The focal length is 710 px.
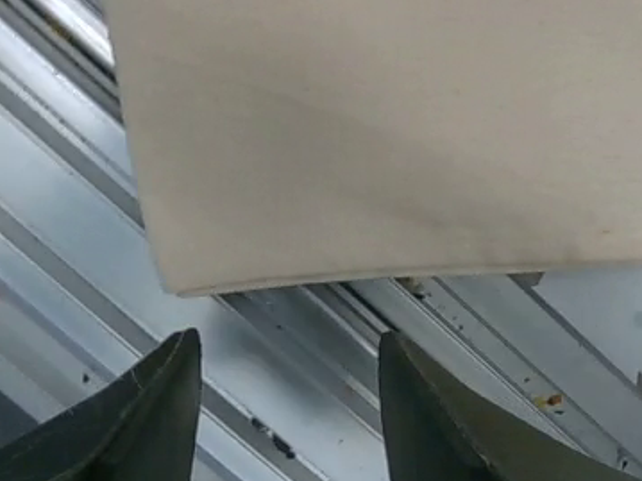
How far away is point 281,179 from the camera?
175 mm

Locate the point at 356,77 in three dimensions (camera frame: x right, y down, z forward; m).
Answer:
(0.008, -0.038, 0.168)

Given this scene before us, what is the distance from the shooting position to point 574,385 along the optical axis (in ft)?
0.599

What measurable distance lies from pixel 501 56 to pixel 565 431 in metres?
0.099

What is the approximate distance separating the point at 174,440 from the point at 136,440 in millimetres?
27

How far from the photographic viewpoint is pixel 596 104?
0.164 metres

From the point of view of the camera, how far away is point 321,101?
6.70 inches

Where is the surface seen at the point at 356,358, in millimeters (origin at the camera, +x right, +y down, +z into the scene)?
(9, 32, 188)

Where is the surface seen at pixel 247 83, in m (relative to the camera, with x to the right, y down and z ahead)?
(-0.018, -0.038, 0.170)

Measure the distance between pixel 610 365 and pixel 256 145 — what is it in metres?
0.106

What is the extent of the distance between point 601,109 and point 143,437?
126 mm

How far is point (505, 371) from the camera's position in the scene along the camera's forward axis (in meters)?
0.184

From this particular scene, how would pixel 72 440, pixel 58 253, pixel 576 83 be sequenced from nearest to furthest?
1. pixel 72 440
2. pixel 576 83
3. pixel 58 253

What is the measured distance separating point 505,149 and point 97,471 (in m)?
0.125

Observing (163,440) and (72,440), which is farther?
(163,440)

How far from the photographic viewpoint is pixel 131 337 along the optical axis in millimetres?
193

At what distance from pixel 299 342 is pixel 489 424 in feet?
0.323

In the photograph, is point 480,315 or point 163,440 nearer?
point 163,440

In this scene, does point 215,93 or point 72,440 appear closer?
point 72,440

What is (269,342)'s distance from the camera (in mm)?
189

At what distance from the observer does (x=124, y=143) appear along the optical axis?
17.7cm

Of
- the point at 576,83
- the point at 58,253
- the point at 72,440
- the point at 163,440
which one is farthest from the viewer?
the point at 58,253

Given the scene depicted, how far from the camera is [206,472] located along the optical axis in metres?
0.202
